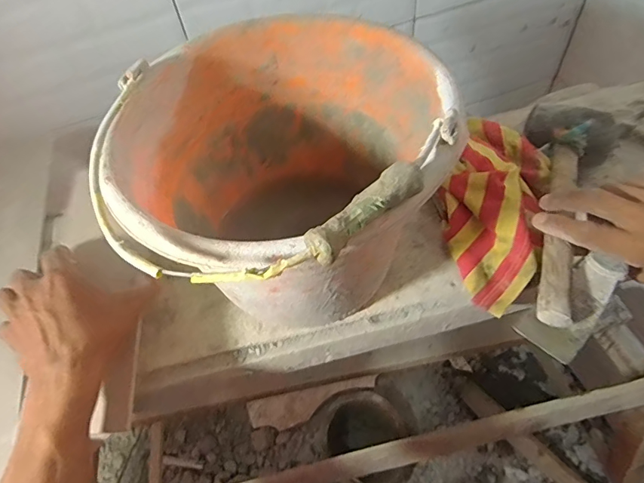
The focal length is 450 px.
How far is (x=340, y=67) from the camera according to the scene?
0.453 m

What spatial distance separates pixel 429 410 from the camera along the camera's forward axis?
1506 mm

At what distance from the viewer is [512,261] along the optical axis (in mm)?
447

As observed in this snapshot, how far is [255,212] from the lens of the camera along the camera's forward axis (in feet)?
1.767

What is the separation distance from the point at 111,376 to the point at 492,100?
101.0 cm

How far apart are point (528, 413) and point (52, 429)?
2.021 ft

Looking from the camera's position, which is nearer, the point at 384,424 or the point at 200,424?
the point at 384,424

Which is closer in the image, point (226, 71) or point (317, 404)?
point (226, 71)

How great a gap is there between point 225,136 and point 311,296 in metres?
0.215

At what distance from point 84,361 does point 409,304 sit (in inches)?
11.51

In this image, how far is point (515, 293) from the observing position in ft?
1.457

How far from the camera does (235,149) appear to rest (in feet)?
1.634

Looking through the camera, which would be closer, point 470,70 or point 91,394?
point 91,394

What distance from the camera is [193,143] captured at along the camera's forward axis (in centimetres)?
44.8

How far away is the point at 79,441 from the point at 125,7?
0.603 metres

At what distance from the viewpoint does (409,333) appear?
1.535ft

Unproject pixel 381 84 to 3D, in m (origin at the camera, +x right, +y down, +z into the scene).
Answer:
(0.056, -0.150, 0.432)

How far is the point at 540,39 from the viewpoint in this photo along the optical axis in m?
1.038

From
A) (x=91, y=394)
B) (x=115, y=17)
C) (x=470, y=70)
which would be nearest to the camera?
(x=91, y=394)

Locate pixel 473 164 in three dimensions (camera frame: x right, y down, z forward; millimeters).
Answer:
(161, -81, 481)

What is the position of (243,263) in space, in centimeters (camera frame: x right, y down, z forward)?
(-4.6, 1.3, 26.7)

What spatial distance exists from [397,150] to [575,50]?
0.912 m

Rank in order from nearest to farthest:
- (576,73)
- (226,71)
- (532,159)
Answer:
(226,71)
(532,159)
(576,73)
